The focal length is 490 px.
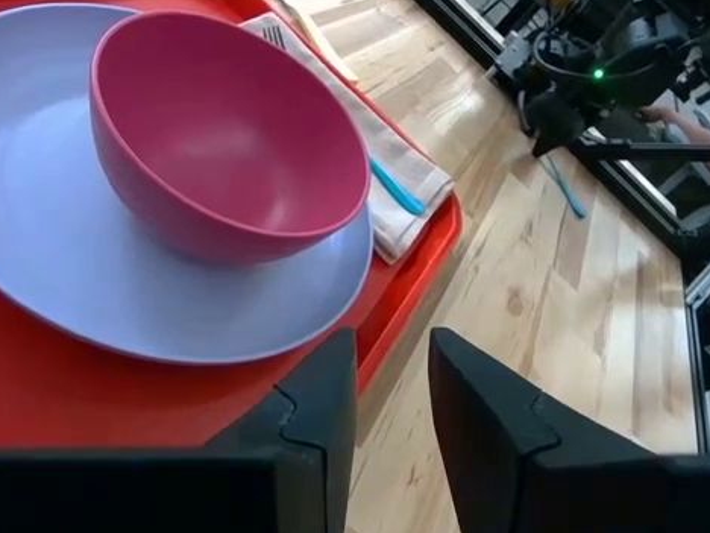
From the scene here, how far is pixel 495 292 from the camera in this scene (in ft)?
1.471

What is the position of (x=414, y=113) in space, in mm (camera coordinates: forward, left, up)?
(547, -67, 171)

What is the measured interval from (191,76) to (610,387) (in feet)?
1.469

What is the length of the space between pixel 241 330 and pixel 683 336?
1.962 ft

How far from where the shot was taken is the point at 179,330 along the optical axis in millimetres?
260

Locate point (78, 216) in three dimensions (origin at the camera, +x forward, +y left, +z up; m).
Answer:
(0.264, 0.150, 0.027)

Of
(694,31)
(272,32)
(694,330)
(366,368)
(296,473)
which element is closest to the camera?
(296,473)

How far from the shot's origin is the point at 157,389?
0.794 feet

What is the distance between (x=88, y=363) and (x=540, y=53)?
0.597 meters

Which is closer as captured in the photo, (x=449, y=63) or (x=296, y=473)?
(x=296, y=473)

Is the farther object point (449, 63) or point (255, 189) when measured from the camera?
point (449, 63)

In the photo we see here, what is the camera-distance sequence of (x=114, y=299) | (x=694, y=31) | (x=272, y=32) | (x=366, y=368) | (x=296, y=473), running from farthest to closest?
(x=694, y=31) > (x=272, y=32) > (x=366, y=368) > (x=114, y=299) > (x=296, y=473)

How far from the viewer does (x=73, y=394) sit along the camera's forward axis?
22.1 centimetres

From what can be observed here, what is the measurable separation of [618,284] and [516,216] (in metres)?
0.169

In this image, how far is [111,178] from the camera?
0.223 metres

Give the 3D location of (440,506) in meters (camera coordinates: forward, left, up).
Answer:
(0.296, -0.052, -0.145)

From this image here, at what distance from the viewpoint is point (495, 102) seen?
69.5cm

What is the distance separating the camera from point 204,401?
251 millimetres

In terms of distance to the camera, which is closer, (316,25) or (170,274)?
(170,274)

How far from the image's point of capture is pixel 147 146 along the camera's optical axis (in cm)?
28.3

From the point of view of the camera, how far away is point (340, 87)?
44.5 centimetres

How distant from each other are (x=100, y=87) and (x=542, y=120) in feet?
1.571

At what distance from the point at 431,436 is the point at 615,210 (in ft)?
1.842
